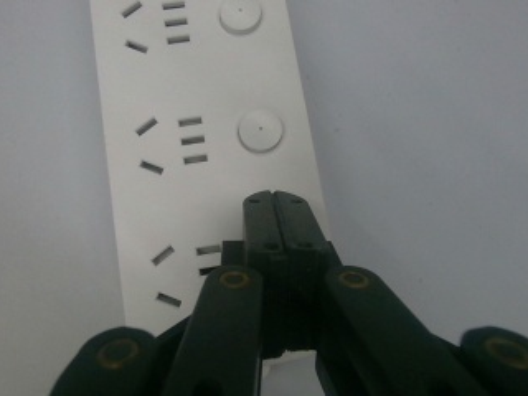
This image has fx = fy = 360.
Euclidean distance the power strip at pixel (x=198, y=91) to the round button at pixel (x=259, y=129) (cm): 2.3
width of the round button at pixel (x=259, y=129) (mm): 14
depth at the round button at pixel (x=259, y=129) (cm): 11.4
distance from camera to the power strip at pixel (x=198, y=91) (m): 0.116
